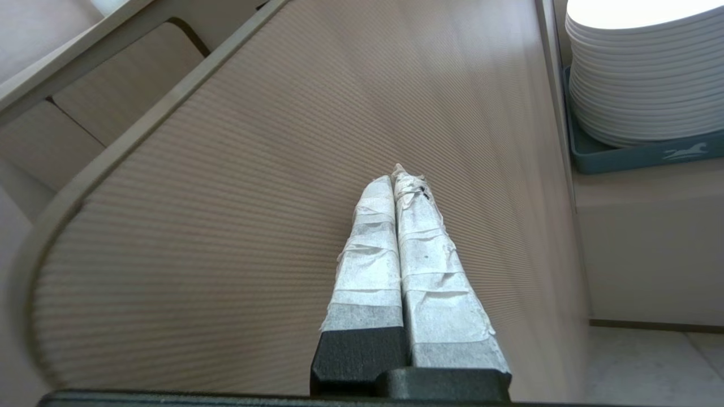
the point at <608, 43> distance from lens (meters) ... 0.457
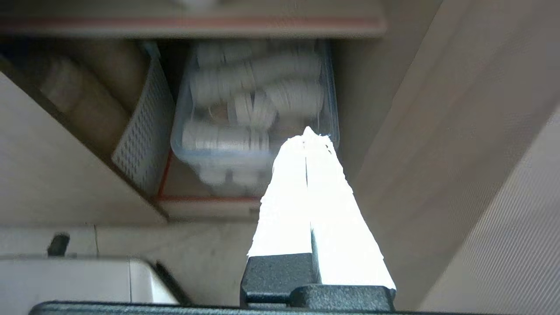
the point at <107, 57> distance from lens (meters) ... 0.539
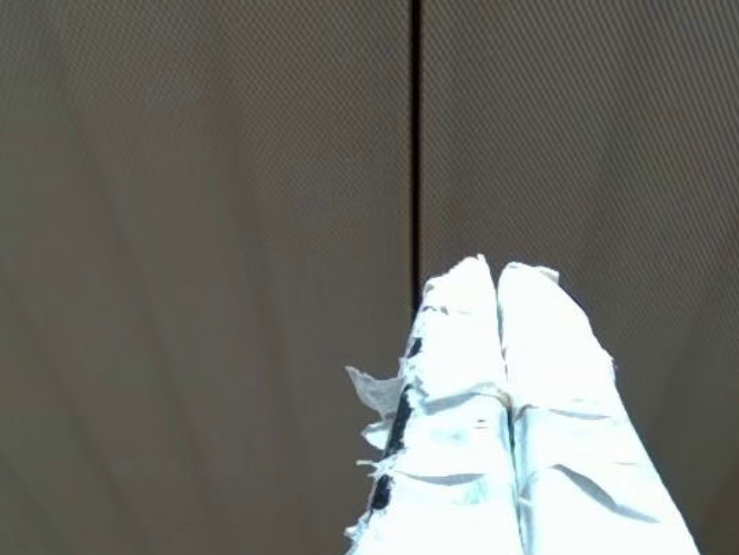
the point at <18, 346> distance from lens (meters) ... 0.352
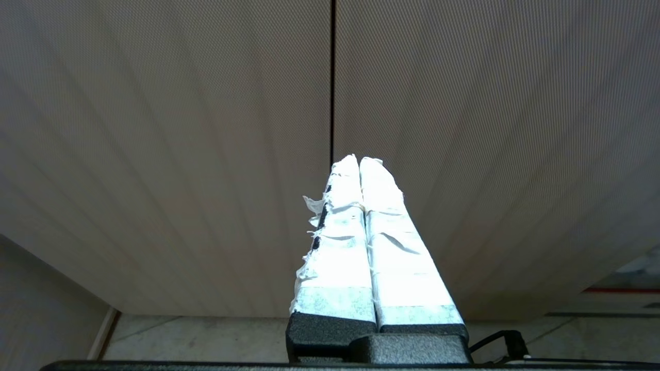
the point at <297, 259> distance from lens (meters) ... 0.468
